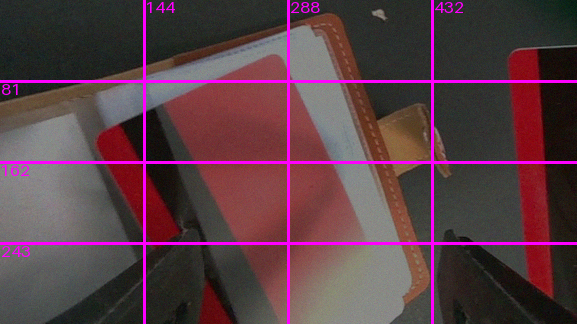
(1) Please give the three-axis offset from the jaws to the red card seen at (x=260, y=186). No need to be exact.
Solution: 0.02 m to the left, then 0.01 m up, then 0.02 m forward
